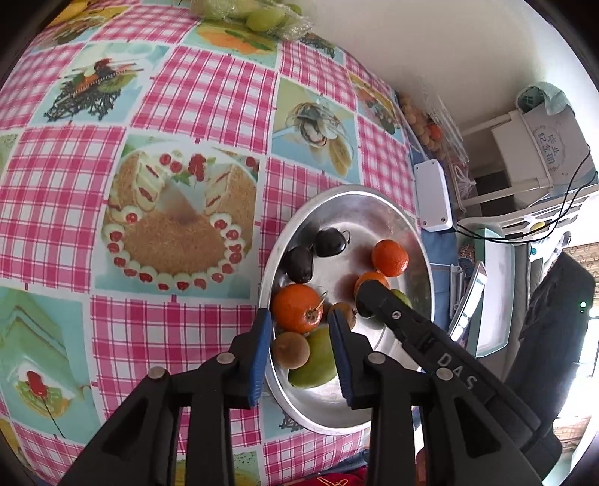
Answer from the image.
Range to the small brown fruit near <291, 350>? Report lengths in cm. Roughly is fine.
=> 14 cm
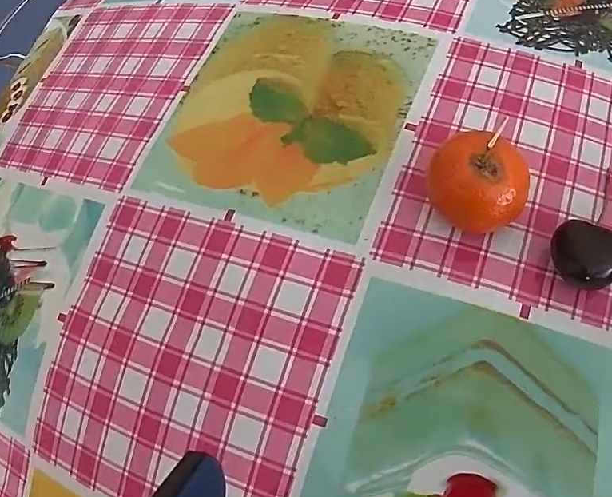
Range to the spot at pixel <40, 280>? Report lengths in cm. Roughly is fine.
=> 22 cm
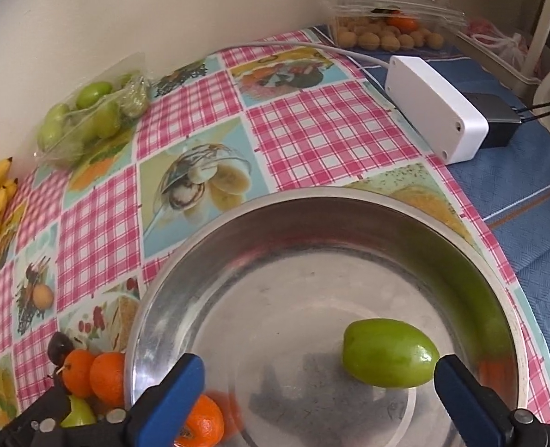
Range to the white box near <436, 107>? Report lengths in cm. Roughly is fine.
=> 19 cm
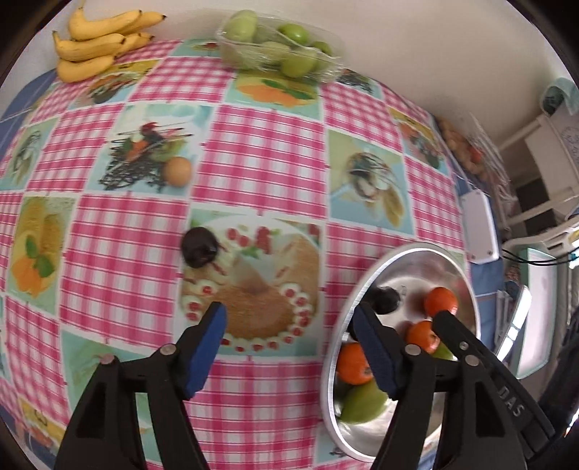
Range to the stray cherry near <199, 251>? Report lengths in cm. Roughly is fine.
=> 15 cm
